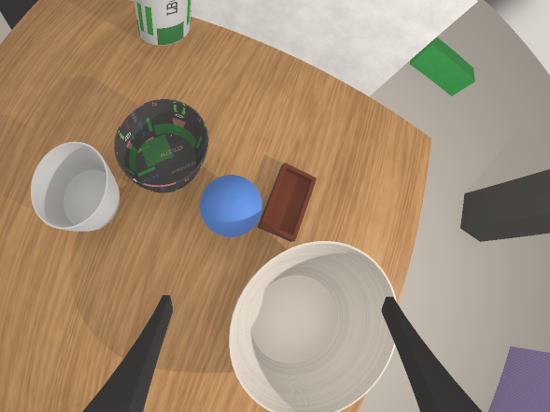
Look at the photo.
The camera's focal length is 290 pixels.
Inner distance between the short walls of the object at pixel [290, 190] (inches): 2.5
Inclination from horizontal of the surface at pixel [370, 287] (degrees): 71
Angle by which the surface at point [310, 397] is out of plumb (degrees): 20
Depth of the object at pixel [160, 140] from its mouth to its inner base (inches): 2.1
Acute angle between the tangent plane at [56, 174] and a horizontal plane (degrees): 85
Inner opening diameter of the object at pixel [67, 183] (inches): 2.8
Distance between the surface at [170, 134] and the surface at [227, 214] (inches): 4.6
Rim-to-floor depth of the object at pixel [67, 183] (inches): 2.4
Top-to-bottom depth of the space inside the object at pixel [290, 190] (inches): 0.3
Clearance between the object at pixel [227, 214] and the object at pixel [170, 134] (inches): 0.5
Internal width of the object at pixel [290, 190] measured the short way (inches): 1.2
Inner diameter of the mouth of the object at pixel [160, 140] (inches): 3.1
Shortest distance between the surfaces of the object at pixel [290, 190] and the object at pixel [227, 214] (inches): 0.4
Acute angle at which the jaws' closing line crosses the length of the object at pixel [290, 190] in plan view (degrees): 70
